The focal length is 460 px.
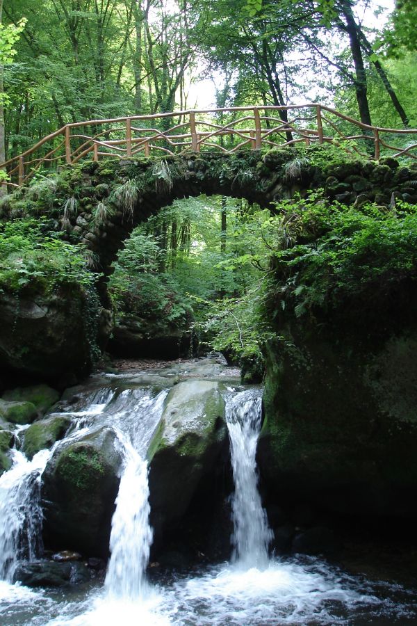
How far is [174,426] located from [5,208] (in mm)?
7756

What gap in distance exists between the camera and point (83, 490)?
5840 millimetres

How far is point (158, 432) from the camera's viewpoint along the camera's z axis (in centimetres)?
641

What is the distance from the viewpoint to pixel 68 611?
4824mm

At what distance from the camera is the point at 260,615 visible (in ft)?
15.7

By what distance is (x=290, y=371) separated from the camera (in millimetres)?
5973

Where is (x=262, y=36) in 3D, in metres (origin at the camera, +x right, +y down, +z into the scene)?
(1.61, -8.25, 13.84)

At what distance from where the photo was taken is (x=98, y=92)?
54.6ft

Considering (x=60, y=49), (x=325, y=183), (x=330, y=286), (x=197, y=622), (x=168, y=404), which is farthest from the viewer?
(x=60, y=49)

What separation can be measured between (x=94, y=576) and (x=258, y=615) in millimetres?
1961

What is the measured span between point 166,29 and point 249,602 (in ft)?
74.7

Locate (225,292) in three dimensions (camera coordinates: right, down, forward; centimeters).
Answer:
(69, -84, 1891)

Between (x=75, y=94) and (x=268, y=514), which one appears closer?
(x=268, y=514)

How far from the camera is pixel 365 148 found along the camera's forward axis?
13664mm

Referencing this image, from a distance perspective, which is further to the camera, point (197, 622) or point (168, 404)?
point (168, 404)

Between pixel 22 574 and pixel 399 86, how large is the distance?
52.9ft

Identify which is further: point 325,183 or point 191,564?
point 325,183

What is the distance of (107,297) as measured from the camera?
481 inches

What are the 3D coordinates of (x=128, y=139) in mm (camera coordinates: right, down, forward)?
(-1908, -4158, 11109)

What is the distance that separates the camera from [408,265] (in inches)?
205

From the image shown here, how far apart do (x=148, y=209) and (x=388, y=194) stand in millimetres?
5377

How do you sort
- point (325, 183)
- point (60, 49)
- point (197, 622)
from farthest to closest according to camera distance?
point (60, 49)
point (325, 183)
point (197, 622)

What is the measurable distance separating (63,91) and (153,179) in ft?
26.3
